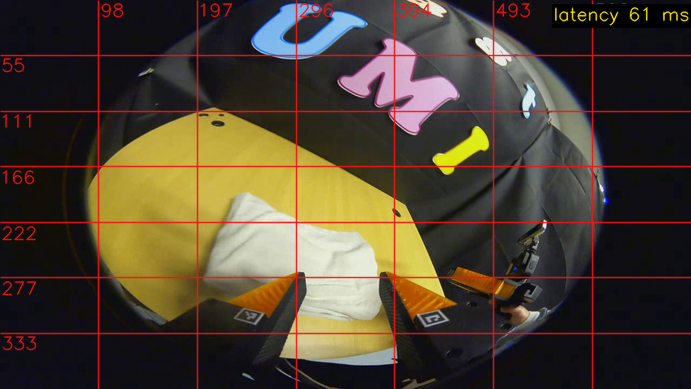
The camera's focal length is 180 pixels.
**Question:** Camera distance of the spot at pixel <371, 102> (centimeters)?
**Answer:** 48.7

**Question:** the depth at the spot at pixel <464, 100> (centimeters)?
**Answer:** 43.9

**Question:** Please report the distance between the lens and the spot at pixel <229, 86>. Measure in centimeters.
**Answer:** 40.3

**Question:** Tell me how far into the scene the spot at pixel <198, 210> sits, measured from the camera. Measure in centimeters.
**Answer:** 23.6

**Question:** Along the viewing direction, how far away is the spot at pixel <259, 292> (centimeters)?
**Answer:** 9.3

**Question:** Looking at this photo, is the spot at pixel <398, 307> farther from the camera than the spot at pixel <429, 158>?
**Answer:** no

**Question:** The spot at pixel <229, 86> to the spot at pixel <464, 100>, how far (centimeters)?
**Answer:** 88.8

